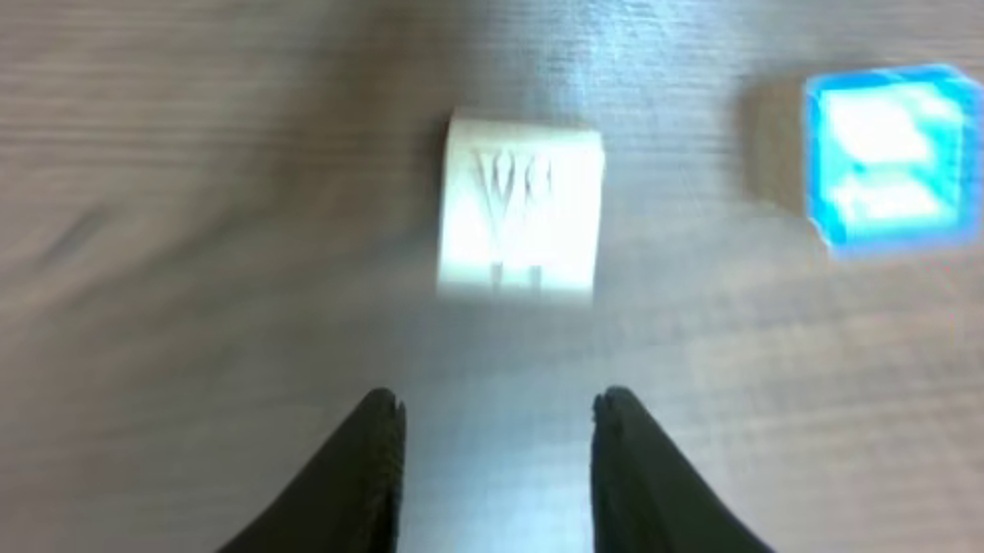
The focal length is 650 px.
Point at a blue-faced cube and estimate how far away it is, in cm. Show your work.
Position in the image: (893, 170)
Edges: (895, 68), (895, 246)
Apparent span = 246 - 68 = 178 px
Actual span ≈ 3.4 cm
Distance from the camera = focal length × actual span / apparent span = 650 × 3.4 / 178 = 12.4 cm
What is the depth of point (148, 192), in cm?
15.2
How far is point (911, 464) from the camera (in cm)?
16.9
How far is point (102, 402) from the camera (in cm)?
16.2
